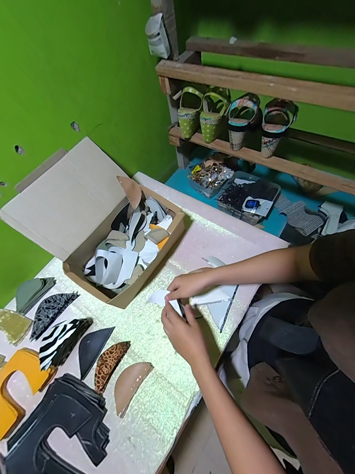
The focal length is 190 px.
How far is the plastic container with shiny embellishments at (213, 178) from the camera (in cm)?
84.3
